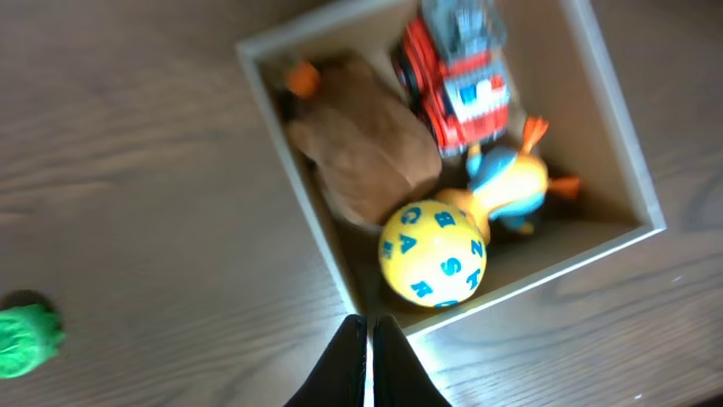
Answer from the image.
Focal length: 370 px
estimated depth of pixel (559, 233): 27 centimeters.
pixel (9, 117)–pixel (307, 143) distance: 26 centimeters.
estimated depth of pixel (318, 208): 23 centimeters.
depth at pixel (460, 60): 22 centimeters.
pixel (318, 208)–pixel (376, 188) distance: 4 centimeters.
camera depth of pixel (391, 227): 22 centimeters.
